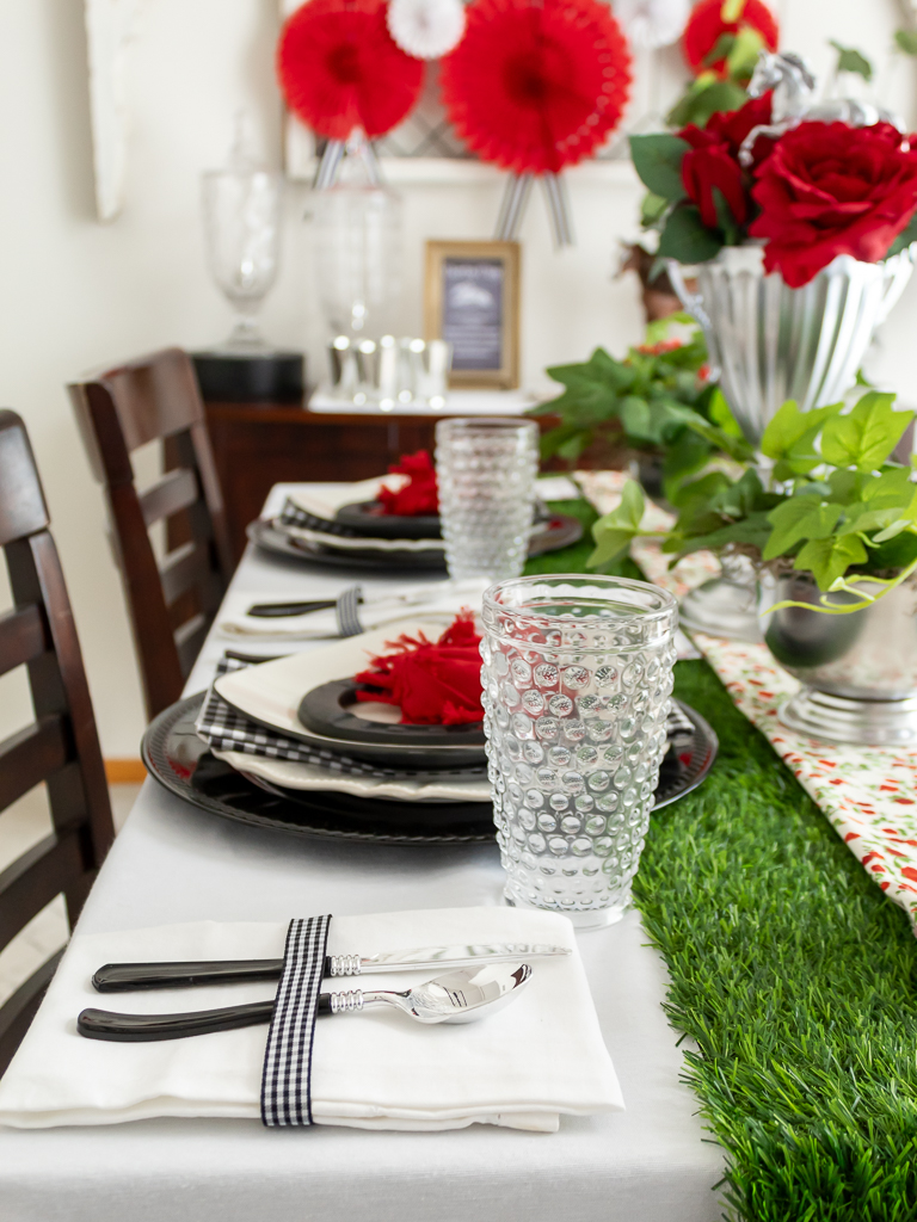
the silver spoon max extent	18.4 cm.
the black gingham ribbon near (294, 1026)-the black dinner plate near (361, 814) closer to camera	The black gingham ribbon.
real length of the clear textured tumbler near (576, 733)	15.6 cm.
